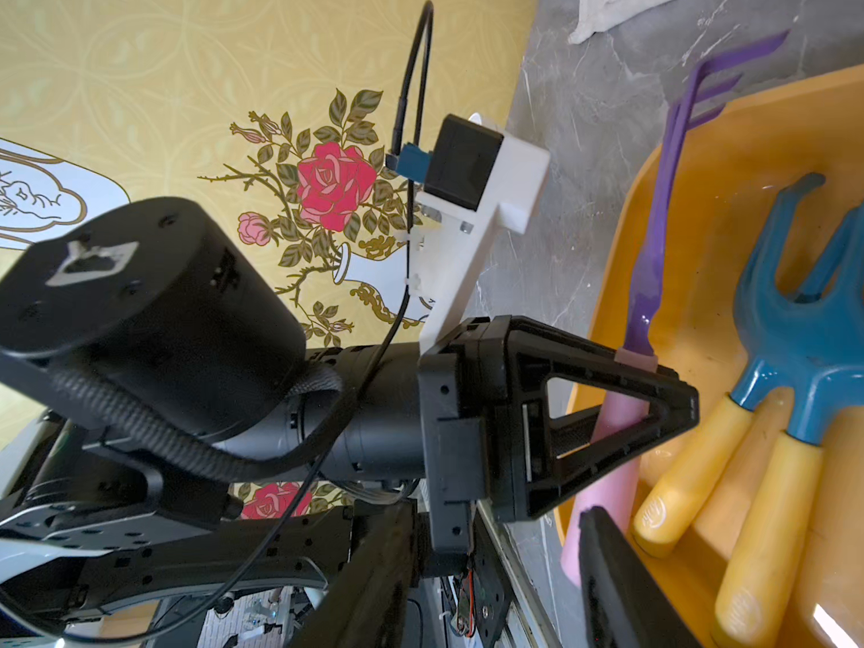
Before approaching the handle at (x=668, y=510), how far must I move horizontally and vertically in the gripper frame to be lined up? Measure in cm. 10.2 centimetres right / 10.8 centimetres down
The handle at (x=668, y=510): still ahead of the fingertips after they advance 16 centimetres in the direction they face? no
